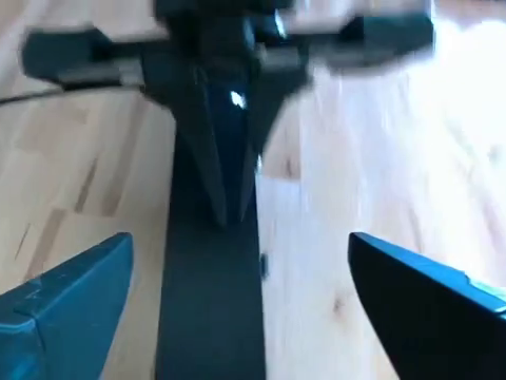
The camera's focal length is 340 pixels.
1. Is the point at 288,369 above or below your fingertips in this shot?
Below.
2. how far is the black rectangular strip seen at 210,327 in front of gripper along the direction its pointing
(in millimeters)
Approximately 57 millimeters.
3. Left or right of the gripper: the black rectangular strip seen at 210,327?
Left.
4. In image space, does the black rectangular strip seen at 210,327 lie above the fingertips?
No.
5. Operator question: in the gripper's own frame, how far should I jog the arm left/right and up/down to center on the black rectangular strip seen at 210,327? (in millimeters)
12 millimeters left and 84 millimeters down.
